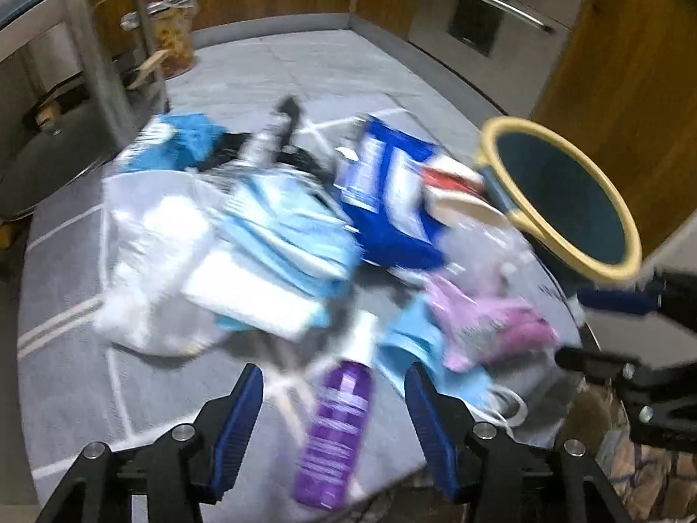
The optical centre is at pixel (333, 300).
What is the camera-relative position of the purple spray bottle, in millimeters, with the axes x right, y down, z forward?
3, 69, 165
